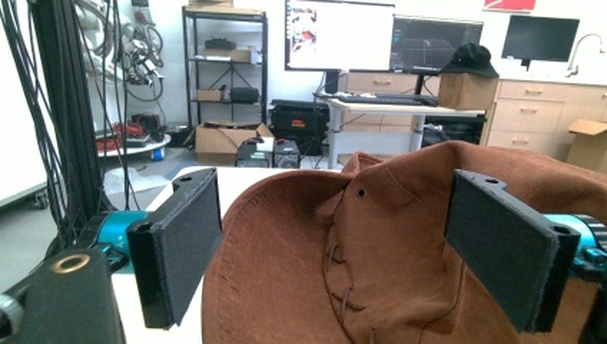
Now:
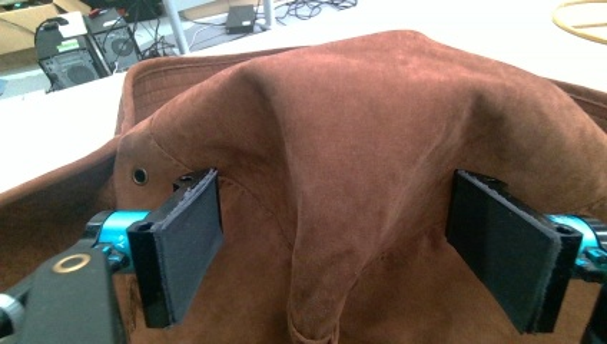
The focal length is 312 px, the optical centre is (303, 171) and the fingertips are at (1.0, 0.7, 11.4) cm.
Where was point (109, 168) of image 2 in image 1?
[344, 187]
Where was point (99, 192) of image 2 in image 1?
[325, 202]
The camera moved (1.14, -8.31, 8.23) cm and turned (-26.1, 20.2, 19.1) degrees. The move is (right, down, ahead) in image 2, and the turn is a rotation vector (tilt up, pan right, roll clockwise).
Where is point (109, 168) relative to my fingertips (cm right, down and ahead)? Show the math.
Match in image 1: (344, 187)
Lens distortion: small
With the camera's turn undone = (344, 187) rotated by (26.1, -20.2, -19.1) degrees = (209, 41)
Shift in y = 41 - 168 = -127 px
Pixels from centre = 41 - 171 = -130 px
Depth = (focal length × move down - pixels from centre × move ahead) / shift = (312 × (-8.31) - (-130) × 8.23) / (-127) = (-2592.72 - (-1069.9)) / (-127) = -1522.82 / (-127) = 12.0 cm
Right of the camera = (x - centre x) × depth / focal length = (109 - 303) × 12.0 / 312 = -7.5 cm
Down from the camera = (y - centre y) × depth / focal length = (168 - 171) × 12.0 / 312 = -0.1 cm
Offset = (right, down, depth) - fingertips = (-7.5, -0.1, 12.0) - (1.0, 0.7, 11.4) = (-8.5, -0.8, 0.6) cm
If I closed now, would that point be between the fingertips? no
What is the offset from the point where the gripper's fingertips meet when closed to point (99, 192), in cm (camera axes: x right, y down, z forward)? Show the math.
Match in image 1: (325, 202)
Lens distortion: small
With the camera's turn undone = (325, 202) rotated by (26.1, -20.2, -19.1) degrees = (195, 64)
Shift in y = 64 - 192 = -128 px
Pixels from centre = 64 - 171 = -107 px
Depth = (focal length × move down - pixels from centre × move ahead) / shift = (312 × (-8.31) - (-107) × 8.23) / (-128) = (-2592.72 - (-880.61)) / (-128) = -1712.11 / (-128) = 13.4 cm
Right of the camera = (x - centre x) × depth / focal length = (99 - 303) × 13.4 / 312 = -8.8 cm
Down from the camera = (y - centre y) × depth / focal length = (192 - 171) × 13.4 / 312 = 0.9 cm
Offset = (right, down, depth) - fingertips = (-8.8, 0.9, 13.4) - (1.0, 0.7, 11.4) = (-9.8, 0.2, 2.0) cm
If I closed now, would that point be between the fingertips? no
